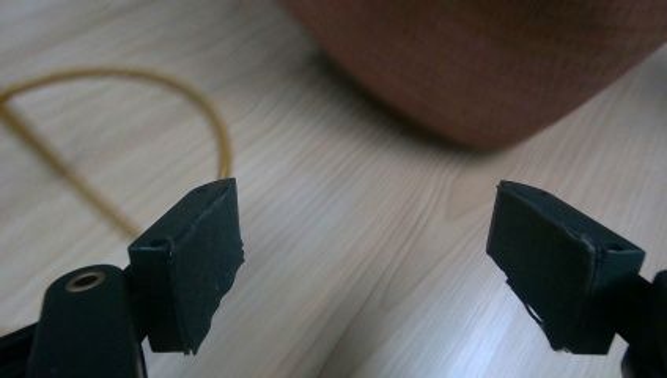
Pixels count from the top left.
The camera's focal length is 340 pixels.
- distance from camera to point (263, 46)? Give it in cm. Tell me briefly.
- The depth is 24.5 centimetres.
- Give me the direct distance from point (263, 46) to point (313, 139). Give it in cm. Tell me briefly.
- About 9.4 centimetres apart.
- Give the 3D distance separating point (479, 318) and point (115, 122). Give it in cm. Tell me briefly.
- ~21.9 centimetres
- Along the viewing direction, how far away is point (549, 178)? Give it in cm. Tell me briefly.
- About 19.6 centimetres.
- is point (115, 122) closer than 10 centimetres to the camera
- No.
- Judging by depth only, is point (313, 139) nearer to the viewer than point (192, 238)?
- No.
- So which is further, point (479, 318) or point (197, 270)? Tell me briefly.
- I think point (479, 318).
